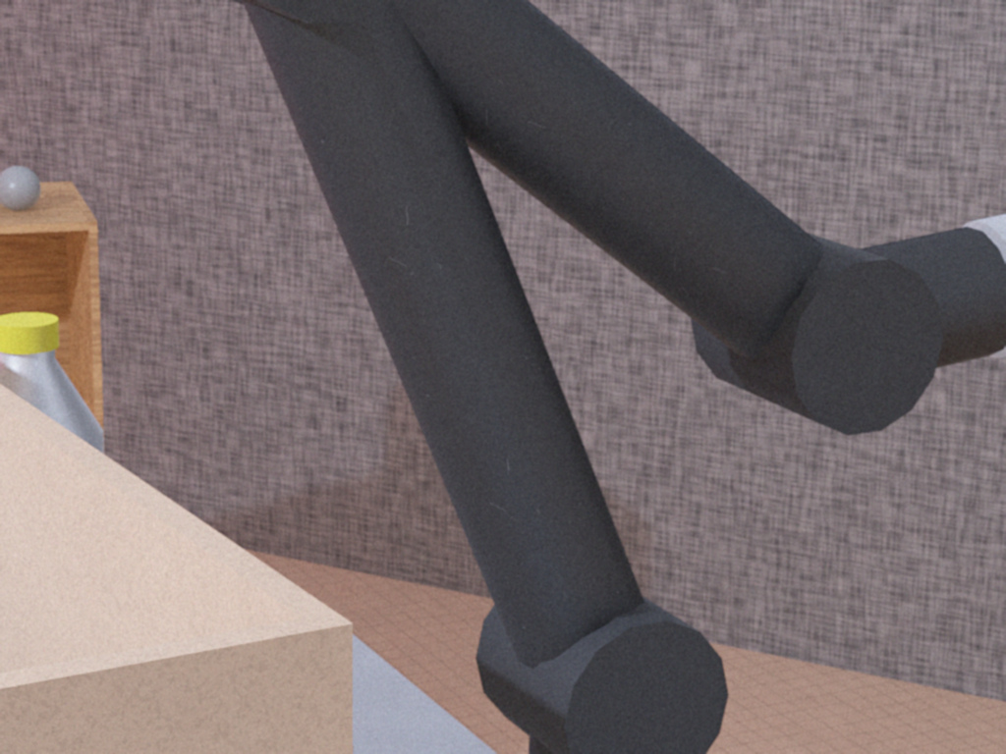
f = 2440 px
> How much distance separates the camera from the spot at pixel 662,721? No need to be exact.
Roughly 0.8 metres.
> How far off is the spot at pixel 323,694 from whoever took this picture? No need to be exact.
0.6 metres.
> From where the camera stands, is the spot at pixel 563,274 or the spot at pixel 758,312 closer?
the spot at pixel 758,312
> What's the distance from my viewpoint to the spot at pixel 862,239? No need to be exact.
That's 3.6 metres.
> What's the distance to the spot at pixel 901,597 from the camera position? No need to be exact.
Close to 3.7 metres.
> distance from the spot at pixel 758,312 to the spot at pixel 851,164? No need to be exact.
I get 2.8 metres.
> The spot at pixel 323,694 to the spot at pixel 862,239, how far? No need to be exact.
Best guess: 3.0 metres.
> Find the depth of the spot at pixel 851,164. No need to be exact.
I'd say 3.6 metres.
